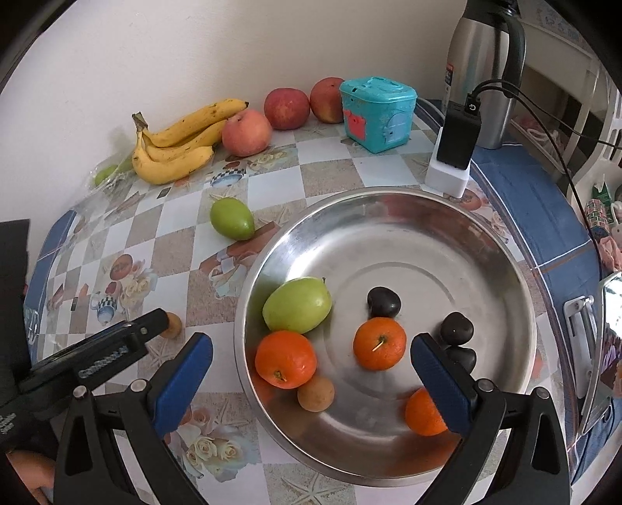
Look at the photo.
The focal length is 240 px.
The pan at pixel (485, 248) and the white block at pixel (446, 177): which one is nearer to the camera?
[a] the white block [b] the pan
b
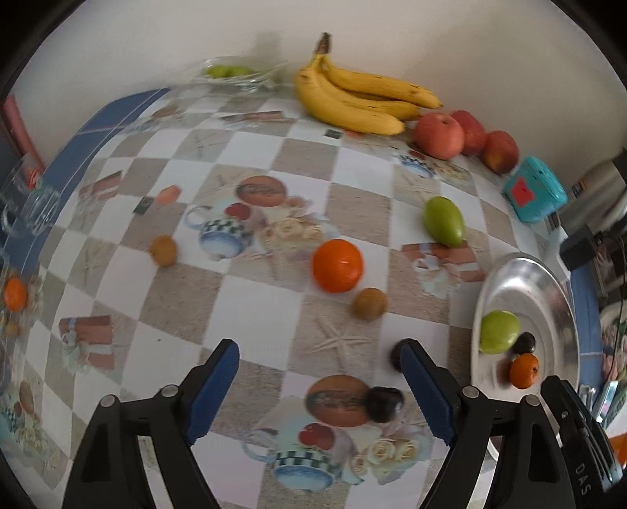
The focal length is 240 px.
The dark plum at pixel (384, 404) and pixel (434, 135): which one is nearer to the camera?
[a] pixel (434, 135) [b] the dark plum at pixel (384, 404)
b
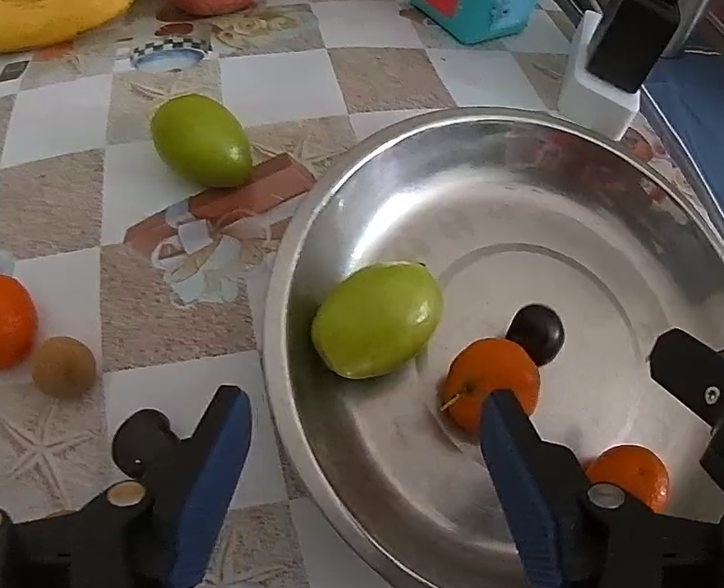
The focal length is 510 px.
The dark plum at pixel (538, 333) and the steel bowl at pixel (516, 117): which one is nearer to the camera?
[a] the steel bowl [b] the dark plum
b
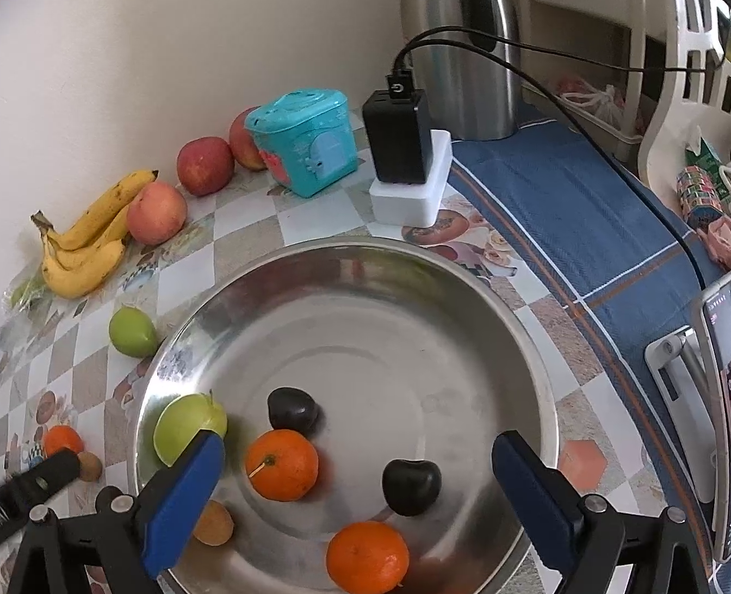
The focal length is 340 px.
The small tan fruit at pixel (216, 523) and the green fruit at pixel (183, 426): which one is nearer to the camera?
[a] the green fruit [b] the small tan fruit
b
